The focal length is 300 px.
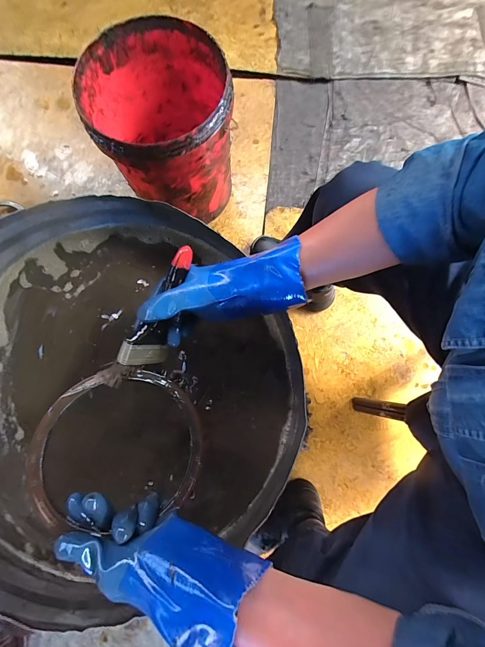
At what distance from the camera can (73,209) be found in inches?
18.98

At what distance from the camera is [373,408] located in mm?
684

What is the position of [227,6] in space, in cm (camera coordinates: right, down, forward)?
(-4.4, -94.6, 90.2)

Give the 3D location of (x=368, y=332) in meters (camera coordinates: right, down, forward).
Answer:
(0.334, 0.025, 0.803)

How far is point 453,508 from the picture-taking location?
1.273ft

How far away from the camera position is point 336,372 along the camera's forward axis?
784 millimetres

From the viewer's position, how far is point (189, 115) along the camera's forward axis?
0.777 m

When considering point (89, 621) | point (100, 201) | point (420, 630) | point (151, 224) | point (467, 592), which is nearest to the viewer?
point (420, 630)

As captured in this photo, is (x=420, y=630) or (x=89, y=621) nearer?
(x=420, y=630)

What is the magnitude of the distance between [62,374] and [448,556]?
1.893 feet

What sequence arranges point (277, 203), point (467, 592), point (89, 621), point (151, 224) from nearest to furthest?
point (467, 592) < point (89, 621) < point (151, 224) < point (277, 203)

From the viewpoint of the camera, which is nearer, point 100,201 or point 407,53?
point 100,201

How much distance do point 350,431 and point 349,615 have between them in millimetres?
521

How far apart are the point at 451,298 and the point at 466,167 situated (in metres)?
0.182

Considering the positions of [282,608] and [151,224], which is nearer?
[282,608]

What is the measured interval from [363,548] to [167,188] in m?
0.705

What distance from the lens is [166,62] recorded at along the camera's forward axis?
67.7 centimetres

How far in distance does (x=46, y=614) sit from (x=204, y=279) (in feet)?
1.475

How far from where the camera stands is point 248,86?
34.85 inches

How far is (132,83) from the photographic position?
2.289 ft

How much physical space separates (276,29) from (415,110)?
465 millimetres

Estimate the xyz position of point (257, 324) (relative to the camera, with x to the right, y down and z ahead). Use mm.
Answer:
(25, 1, 494)

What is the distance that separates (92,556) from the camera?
0.289 m
